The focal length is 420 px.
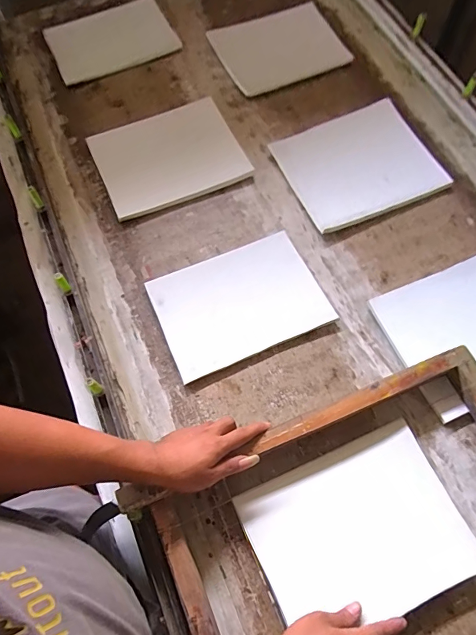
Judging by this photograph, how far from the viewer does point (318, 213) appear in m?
0.777

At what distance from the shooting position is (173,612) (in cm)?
48.6

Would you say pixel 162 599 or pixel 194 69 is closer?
pixel 162 599

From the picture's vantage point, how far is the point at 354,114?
2.791 feet

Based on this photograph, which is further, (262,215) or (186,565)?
(262,215)

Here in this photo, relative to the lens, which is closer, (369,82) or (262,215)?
(262,215)

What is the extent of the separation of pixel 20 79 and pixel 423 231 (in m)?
0.852

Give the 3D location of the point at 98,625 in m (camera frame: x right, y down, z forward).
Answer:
(-0.120, 0.266, 0.338)

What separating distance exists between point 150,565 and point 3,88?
0.933 meters

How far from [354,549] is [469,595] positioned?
5.92 inches

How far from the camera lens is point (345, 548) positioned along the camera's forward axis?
53.5cm

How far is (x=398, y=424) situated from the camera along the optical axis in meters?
0.612

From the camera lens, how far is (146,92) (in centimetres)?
89.5

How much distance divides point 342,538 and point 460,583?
14.6 cm

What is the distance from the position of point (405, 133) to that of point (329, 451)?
611 mm

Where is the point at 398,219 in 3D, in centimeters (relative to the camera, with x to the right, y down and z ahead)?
(28.4, -16.9, 77.0)

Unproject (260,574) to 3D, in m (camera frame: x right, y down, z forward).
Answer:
(0.029, 0.340, 0.529)

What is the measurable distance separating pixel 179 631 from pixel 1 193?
58.20 inches

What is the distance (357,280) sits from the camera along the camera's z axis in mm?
726

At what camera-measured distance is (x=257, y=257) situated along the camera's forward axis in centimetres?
73.5

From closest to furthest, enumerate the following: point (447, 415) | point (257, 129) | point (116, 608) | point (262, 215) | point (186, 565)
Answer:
point (116, 608)
point (186, 565)
point (447, 415)
point (262, 215)
point (257, 129)

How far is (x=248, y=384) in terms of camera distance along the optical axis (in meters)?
0.649

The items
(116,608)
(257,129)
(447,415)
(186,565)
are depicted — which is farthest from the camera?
(257,129)
